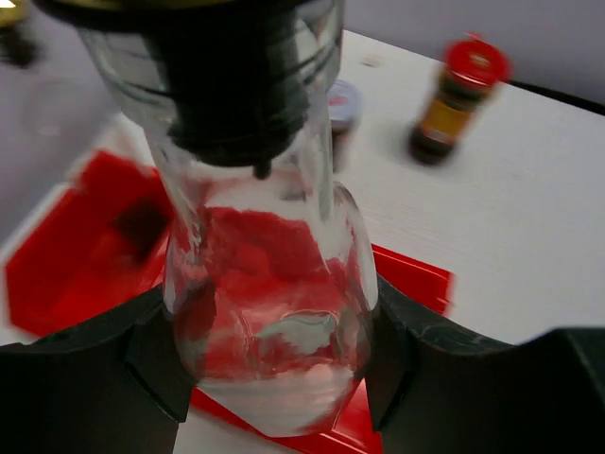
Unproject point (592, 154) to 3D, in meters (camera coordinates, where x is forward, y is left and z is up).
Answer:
(0.498, -0.403, 0.103)

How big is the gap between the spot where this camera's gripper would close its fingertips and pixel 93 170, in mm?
280

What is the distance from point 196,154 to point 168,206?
0.312 metres

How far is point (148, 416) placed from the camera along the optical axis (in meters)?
0.090

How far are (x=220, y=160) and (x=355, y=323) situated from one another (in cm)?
5.8

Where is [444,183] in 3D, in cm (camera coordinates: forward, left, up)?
(46.3, -18.7, 5.8)

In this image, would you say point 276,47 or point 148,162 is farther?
point 148,162

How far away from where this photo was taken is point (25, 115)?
408 mm

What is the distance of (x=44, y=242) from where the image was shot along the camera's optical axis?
0.332m

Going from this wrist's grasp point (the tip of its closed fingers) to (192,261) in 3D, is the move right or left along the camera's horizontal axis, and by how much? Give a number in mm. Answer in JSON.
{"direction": "left", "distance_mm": 19}

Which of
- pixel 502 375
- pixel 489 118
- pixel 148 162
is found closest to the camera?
pixel 502 375

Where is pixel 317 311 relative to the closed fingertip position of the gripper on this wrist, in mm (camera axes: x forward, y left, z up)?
(-56, -11, -4)

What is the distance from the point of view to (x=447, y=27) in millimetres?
548

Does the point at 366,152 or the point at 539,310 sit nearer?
the point at 539,310

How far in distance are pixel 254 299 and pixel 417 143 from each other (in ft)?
1.370

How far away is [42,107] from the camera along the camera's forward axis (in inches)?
16.59

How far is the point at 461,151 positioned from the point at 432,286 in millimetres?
245

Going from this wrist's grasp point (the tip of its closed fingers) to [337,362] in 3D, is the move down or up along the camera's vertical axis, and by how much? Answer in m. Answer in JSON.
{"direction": "down", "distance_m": 0.019}

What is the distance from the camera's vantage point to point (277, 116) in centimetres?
6.0

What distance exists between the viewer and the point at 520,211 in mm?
451

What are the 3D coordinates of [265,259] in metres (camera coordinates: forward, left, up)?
(0.087, 0.007, -0.007)

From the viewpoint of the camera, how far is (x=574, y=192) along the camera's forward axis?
46.8cm

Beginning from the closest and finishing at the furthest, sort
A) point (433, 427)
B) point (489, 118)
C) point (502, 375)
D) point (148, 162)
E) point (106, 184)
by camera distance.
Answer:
point (502, 375)
point (433, 427)
point (106, 184)
point (148, 162)
point (489, 118)

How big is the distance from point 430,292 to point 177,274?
0.279m

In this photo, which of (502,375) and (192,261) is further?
(192,261)

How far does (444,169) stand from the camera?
0.473m

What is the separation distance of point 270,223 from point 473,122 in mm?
520
